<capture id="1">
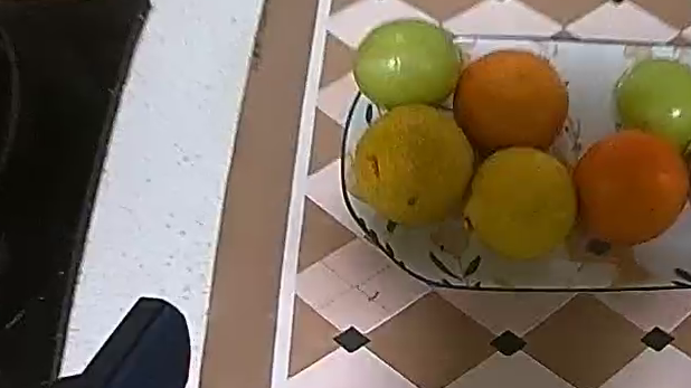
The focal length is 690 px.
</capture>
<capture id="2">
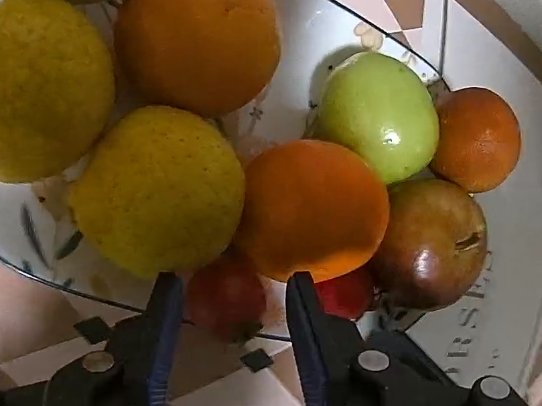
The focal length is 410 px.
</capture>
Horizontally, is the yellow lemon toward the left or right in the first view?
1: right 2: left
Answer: 1
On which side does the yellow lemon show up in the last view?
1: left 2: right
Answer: 1
